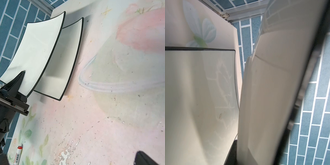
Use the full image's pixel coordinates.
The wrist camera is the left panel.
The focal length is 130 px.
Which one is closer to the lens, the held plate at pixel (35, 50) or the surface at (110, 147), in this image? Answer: the surface at (110, 147)
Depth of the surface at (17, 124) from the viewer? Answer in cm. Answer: approximately 50.9cm
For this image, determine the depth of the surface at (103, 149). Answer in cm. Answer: approximately 23.5cm
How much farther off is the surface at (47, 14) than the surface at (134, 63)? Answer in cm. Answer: approximately 38.2cm
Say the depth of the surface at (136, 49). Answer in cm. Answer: approximately 24.9cm
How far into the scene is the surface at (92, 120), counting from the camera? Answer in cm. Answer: approximately 26.8cm
